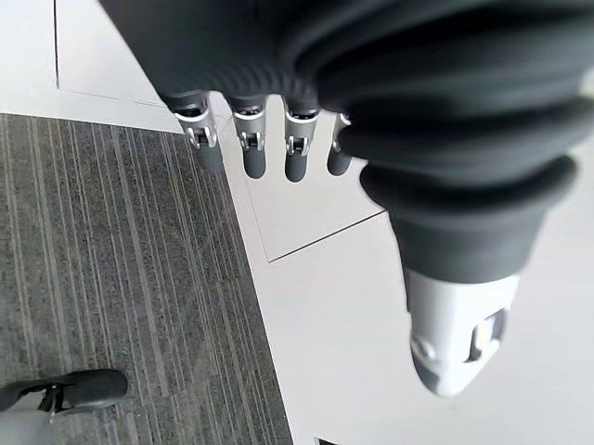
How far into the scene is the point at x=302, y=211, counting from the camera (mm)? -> 602 millimetres
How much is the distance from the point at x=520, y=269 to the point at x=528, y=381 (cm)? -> 37.3 centimetres
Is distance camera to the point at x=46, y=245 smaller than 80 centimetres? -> yes
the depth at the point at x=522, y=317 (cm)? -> 32.5 centimetres
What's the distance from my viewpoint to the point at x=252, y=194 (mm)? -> 752 millimetres
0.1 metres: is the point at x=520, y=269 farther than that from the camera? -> no
